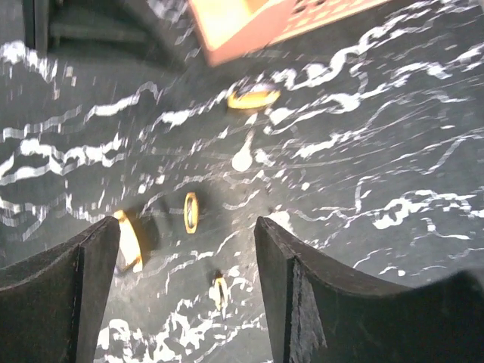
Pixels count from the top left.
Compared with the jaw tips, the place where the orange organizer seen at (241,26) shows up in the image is higher.
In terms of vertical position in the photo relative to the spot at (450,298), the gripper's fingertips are further up.
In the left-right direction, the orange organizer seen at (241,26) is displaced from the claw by 0.04 m to the right.
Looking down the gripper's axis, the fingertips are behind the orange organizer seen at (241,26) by 0.21 m.
